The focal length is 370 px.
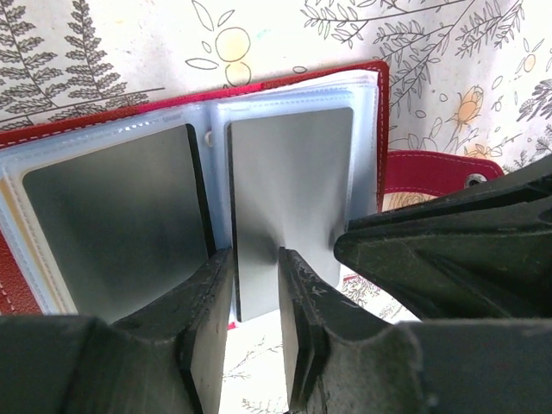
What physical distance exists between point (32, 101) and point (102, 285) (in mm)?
60

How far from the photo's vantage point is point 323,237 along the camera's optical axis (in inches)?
6.33

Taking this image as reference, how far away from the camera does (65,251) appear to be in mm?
111

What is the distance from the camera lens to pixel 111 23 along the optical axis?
0.11 meters

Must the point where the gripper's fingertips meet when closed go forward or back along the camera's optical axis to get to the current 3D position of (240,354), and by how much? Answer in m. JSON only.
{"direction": "forward", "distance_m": 0.031}

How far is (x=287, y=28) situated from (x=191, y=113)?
0.05 m

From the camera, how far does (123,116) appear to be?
11.6 centimetres

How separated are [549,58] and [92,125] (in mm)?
240

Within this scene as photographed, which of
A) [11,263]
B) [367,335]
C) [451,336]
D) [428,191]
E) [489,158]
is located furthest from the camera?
[489,158]

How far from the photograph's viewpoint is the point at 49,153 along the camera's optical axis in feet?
0.34

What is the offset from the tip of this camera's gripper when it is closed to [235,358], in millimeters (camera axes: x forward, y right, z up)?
(30, -12, -54)

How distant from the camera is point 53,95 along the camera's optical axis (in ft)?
0.35

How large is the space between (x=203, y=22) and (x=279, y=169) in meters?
0.06

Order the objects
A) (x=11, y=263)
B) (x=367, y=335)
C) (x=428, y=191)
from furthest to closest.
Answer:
1. (x=428, y=191)
2. (x=11, y=263)
3. (x=367, y=335)

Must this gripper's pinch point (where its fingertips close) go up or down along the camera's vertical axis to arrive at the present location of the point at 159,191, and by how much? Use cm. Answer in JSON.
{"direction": "up", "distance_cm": 2.5}

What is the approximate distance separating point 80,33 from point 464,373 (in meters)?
0.12

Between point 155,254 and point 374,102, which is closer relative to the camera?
point 155,254

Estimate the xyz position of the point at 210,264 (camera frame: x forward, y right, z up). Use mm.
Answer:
(118, -21, -18)

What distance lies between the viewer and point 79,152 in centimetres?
10.7

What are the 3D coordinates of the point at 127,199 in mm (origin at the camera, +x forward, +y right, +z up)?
(118, -48, 2)

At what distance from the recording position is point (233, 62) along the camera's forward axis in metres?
0.13

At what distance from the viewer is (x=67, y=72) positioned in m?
0.11

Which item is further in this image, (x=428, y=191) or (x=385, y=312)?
(x=385, y=312)

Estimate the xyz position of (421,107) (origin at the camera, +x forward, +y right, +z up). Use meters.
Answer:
(0.179, 0.069, 0.047)

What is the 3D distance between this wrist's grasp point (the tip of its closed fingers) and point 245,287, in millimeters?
14

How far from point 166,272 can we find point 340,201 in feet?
0.25

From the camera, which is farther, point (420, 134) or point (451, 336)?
point (420, 134)
